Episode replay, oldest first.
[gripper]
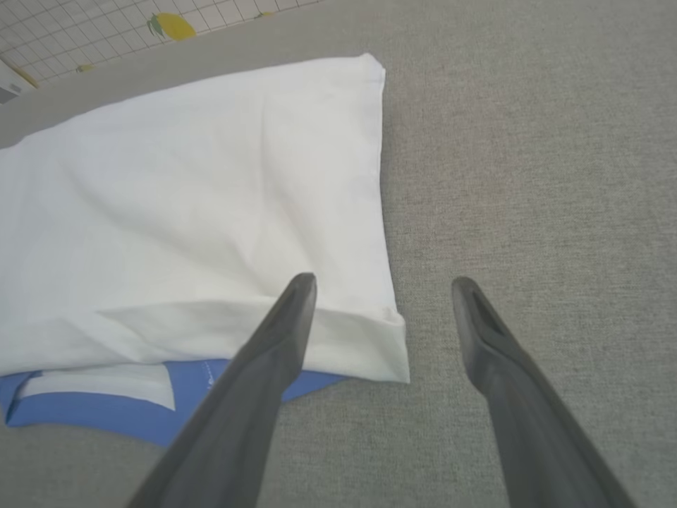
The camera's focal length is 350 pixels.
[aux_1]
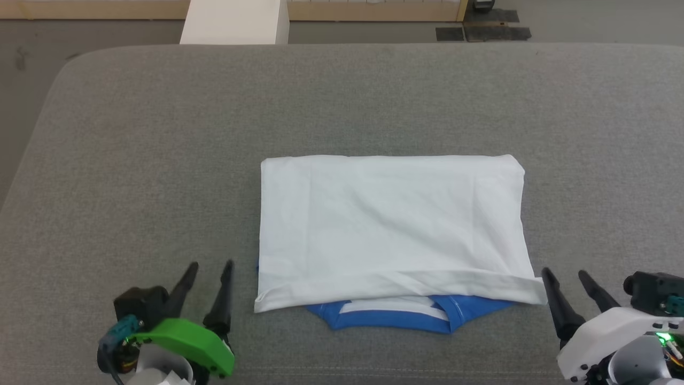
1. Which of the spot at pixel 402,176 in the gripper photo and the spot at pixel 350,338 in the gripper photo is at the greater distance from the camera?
The spot at pixel 402,176 in the gripper photo
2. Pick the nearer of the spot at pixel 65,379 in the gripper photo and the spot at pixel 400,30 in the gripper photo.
The spot at pixel 65,379 in the gripper photo
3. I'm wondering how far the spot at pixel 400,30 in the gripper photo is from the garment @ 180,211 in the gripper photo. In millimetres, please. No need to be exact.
230 mm
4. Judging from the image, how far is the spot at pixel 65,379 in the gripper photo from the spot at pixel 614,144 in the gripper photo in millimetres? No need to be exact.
341 mm
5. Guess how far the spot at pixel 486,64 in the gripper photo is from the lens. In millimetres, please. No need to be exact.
232 mm
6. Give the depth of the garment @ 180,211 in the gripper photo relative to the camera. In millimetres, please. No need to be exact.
213 mm
